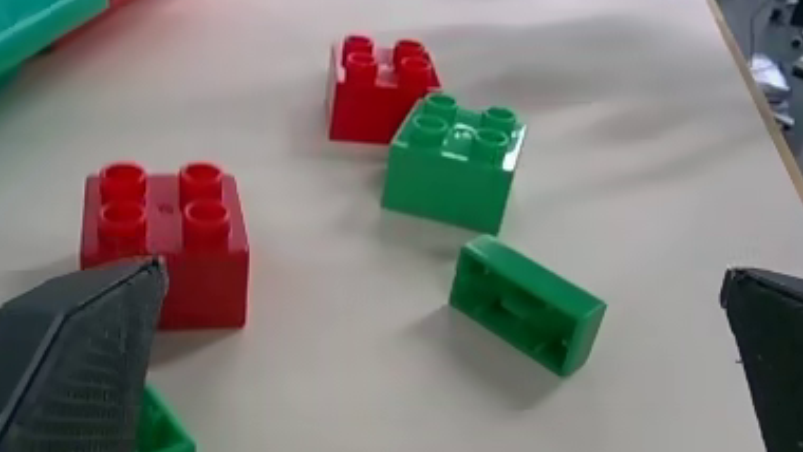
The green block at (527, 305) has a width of 19 millimetres.
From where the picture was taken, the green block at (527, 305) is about 185 millimetres away.
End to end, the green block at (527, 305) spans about 36 millimetres.
